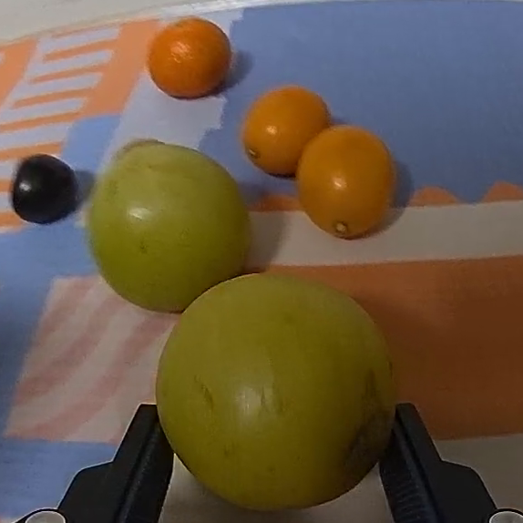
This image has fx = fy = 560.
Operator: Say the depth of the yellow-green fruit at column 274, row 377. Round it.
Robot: 9 cm
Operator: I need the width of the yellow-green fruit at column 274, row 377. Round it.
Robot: 4 cm
